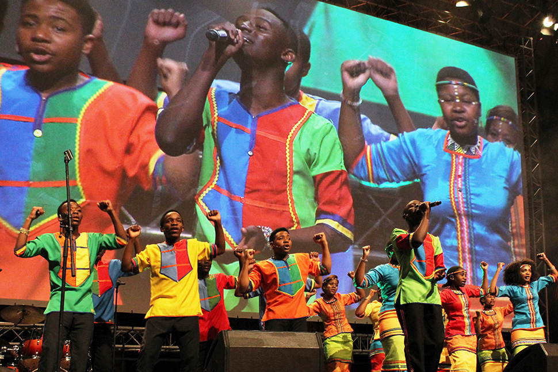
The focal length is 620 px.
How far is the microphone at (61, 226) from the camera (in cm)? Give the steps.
Edge pixels: (60, 213), (62, 236)
Physical size parallel to the image plane: about 17.0 cm
Size in pixels = sqrt((62 - 60)^2 + (236 - 213)^2) = 23 px
Depth = focal length * physical size / size in pixels = 620 * 17.0 / 23 = 458.3 cm
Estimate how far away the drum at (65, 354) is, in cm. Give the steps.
Edge pixels: (68, 340), (65, 371)
Physical size parallel to the image plane: about 31.8 cm
Size in pixels = sqrt((68 - 65)^2 + (371 - 340)^2) = 31 px
Depth = focal length * physical size / size in pixels = 620 * 31.8 / 31 = 636.0 cm
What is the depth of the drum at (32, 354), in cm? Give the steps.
Edge pixels: (31, 338), (31, 371)
Physical size parallel to the image plane: about 33.8 cm
Size in pixels = 371 - 338 = 33 px
Depth = focal length * physical size / size in pixels = 620 * 33.8 / 33 = 635.0 cm
